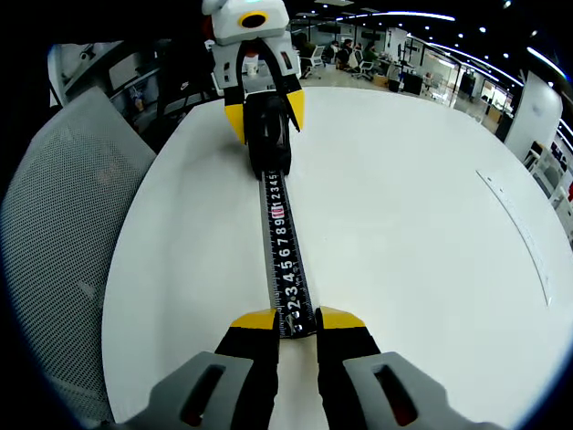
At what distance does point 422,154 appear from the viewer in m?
0.246

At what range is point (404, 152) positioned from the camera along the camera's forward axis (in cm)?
24.7

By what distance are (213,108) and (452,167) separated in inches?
21.40

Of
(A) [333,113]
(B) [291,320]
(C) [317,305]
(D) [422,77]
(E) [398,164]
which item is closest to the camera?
(B) [291,320]

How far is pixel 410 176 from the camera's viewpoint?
0.693 feet

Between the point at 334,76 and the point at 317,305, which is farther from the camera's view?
the point at 334,76

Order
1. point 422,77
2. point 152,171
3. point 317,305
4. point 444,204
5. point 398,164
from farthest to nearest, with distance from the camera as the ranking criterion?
point 422,77, point 152,171, point 398,164, point 444,204, point 317,305

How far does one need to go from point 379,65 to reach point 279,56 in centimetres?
527.0

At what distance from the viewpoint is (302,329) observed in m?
0.102

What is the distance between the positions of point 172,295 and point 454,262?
0.262m

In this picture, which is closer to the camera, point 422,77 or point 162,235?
point 162,235

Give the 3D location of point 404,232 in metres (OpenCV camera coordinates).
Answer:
(0.113, 0.016, 0.160)

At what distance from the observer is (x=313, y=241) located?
0.527ft

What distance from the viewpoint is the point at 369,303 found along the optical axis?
0.404ft

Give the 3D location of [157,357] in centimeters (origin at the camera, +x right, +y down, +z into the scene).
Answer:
(-10.5, 11.3, 9.6)

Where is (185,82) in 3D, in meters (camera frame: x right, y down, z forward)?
(-0.549, -0.716, 0.758)

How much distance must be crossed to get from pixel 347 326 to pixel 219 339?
91mm

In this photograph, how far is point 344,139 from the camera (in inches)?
10.55

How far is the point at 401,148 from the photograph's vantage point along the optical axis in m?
0.256

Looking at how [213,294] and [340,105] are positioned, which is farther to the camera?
[340,105]

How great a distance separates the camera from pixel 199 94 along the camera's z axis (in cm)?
81.0

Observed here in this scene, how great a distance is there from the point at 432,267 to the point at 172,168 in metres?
0.346

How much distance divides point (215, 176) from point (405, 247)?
0.730ft
